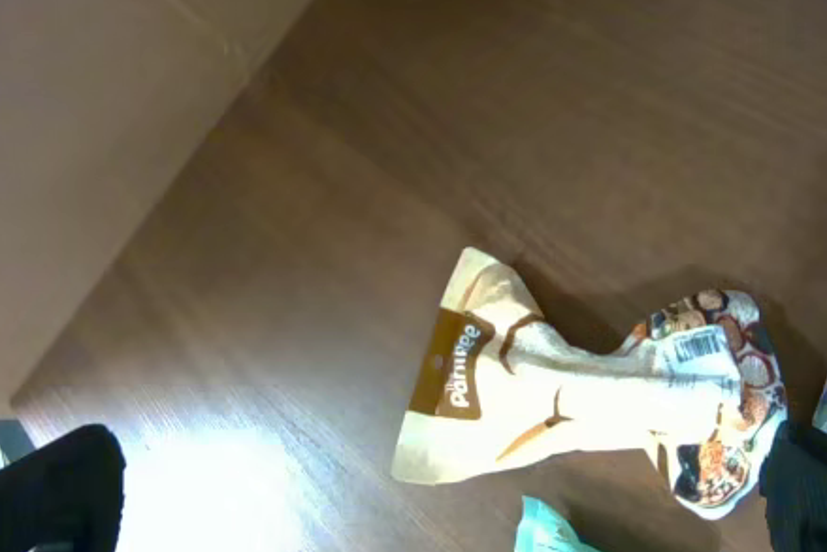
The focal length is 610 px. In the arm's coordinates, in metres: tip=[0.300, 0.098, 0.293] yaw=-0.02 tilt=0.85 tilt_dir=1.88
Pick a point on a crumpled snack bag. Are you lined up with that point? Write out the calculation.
Crumpled snack bag: at (588, 394)
Where the gripper would land if lowered straight down: (636, 455)
Error right in the image ≈ -0.021 m
Error up in the image ≈ 0.033 m
Image right, in the arm's axes = (cos(yaw), sin(yaw)) = (cos(-0.02), sin(-0.02)) = (1.000, -0.020)
Image up, in the arm's axes = (-sin(yaw), cos(yaw)) = (0.020, 1.000)
Move = error right × image right + error up × image up = -0.021 × (1.000, -0.020) + 0.033 × (0.020, 1.000) = (-0.020, 0.033) m
Goal = tip + move = (0.300, 0.098) + (-0.020, 0.033) = (0.280, 0.131) m
Distance to move = √((-0.020)² + 0.033²) = 0.039 m
Lined up (within 0.02 m)? 0.039 ≥ 0.02, so no
